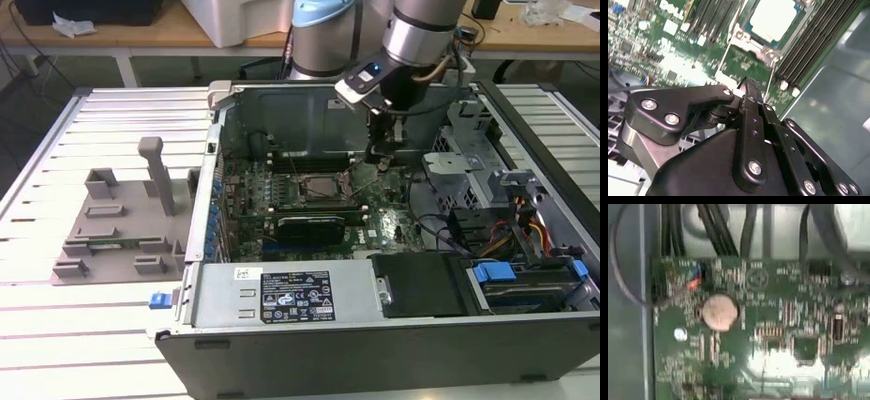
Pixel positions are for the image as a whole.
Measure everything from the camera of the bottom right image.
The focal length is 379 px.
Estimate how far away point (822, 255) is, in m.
0.22
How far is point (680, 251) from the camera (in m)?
0.23
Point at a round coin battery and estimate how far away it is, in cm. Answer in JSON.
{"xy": [718, 310], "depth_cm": 21.3}
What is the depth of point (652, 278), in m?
0.21
